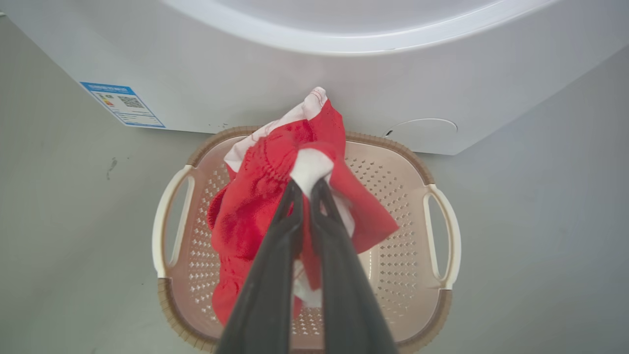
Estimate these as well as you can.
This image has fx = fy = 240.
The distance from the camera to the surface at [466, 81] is 27.6 cm.
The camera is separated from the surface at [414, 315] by 25.8 cm.
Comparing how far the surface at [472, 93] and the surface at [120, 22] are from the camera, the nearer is the surface at [120, 22].
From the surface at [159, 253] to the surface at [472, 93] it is 39.2 cm.
